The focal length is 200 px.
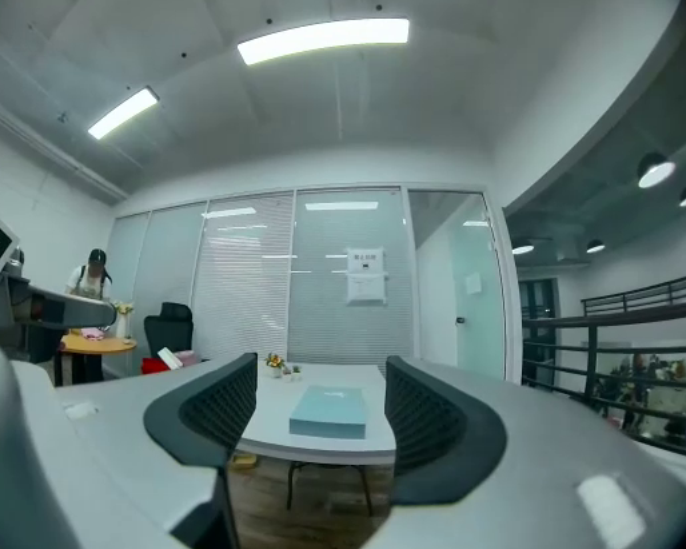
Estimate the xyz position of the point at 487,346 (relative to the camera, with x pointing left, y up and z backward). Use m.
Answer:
(-1.490, -0.749, -1.829)

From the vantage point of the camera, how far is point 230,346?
166.1cm

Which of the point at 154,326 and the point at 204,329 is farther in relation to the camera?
the point at 204,329

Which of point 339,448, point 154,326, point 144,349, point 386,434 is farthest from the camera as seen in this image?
point 144,349

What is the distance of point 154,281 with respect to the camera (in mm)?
1821

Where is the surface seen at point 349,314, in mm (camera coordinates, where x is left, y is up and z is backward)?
(-52, -335, -1683)

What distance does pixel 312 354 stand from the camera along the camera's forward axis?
5.364ft

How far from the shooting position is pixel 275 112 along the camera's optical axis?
78.36 inches

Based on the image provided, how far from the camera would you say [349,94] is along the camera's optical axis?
1767 mm

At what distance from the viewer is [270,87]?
167.9 cm

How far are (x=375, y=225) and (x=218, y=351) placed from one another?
190.3 centimetres

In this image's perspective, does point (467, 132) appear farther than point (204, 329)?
Yes

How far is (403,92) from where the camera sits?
5.937 ft

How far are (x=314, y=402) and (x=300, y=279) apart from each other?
3.889 feet

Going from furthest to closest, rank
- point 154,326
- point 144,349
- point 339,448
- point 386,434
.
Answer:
point 144,349, point 154,326, point 386,434, point 339,448

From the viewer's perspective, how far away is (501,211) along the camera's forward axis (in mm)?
1765

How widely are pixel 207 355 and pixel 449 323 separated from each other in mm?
2836

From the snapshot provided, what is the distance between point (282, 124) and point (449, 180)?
6.808 ft

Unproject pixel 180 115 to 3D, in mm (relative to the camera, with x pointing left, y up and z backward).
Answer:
(2160, 2147, -1750)

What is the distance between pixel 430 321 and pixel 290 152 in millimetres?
2673

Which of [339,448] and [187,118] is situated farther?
[187,118]

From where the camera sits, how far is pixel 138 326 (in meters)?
1.737

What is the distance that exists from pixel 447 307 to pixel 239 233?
8.799 feet
